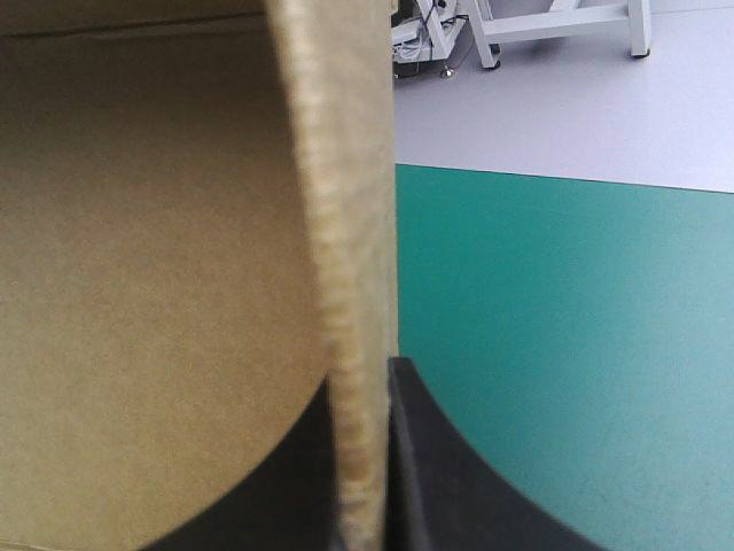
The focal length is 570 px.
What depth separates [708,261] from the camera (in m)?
0.571

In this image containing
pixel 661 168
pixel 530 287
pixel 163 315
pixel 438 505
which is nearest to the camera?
pixel 438 505

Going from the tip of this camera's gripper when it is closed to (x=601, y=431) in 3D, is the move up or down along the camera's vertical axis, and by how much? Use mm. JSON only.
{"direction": "down", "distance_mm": 130}

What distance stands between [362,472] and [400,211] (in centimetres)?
73.2

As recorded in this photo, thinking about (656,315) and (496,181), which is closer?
(656,315)

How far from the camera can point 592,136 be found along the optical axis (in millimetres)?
1907

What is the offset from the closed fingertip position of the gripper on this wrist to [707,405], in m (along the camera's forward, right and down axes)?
(0.365, 0.289, 0.101)

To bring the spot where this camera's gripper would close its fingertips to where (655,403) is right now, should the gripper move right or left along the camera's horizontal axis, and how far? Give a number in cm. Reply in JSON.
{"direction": "right", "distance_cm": 25.5}

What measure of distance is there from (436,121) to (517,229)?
169.5cm

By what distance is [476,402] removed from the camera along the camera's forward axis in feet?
1.884

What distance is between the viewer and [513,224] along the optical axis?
27.78 inches

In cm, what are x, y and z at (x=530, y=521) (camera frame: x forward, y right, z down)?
(6.6, 1.9, 3.1)

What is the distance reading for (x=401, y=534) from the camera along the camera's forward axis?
74 millimetres

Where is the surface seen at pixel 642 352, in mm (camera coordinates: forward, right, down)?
(538, 261, 98)

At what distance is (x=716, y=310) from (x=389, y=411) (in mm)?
547

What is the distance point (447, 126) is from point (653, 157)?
2.562 ft

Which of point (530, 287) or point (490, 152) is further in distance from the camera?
point (490, 152)

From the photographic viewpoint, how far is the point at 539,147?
197.3cm

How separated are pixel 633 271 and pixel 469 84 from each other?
6.361 feet

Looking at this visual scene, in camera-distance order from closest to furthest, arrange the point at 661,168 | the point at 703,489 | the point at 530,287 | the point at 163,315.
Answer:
the point at 163,315, the point at 703,489, the point at 530,287, the point at 661,168

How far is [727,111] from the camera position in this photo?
173.9 centimetres

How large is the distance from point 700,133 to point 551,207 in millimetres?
1325

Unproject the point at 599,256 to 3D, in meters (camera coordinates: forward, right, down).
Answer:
(0.626, 0.256, 0.008)

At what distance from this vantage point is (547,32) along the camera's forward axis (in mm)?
2267

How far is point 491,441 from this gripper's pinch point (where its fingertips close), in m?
0.462

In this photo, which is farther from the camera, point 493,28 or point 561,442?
point 493,28

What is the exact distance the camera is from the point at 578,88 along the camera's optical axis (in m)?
2.093
